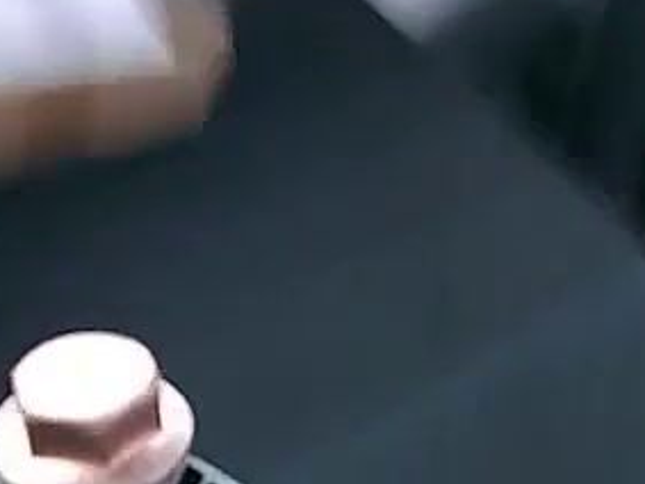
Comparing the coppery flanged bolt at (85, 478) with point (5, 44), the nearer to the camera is the coppery flanged bolt at (85, 478).
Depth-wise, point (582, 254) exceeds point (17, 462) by 0.353m.
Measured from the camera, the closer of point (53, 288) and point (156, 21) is point (53, 288).
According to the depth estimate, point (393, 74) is 0.477m from the camera.
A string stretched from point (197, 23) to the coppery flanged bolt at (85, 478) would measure 0.347m.
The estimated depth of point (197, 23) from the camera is 0.438m.
